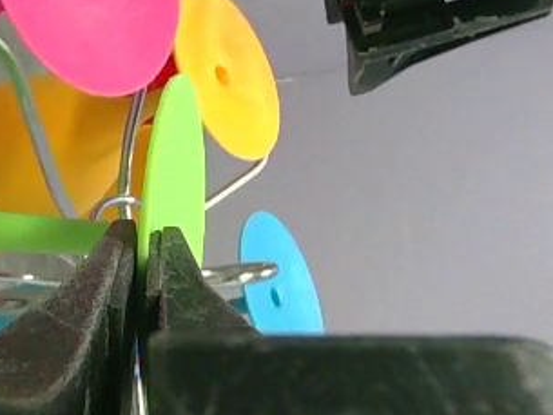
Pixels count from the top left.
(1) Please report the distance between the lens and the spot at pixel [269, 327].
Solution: 304 mm
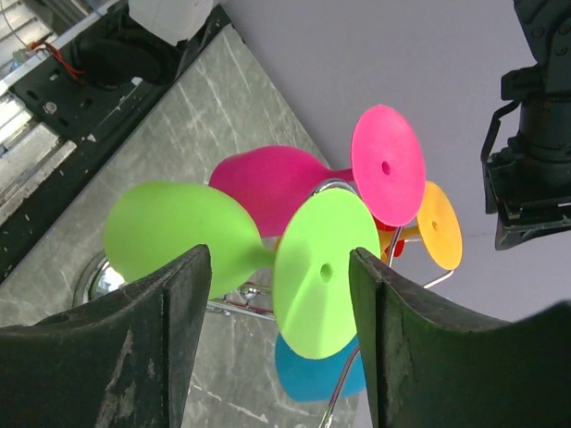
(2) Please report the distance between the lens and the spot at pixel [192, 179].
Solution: 519 mm
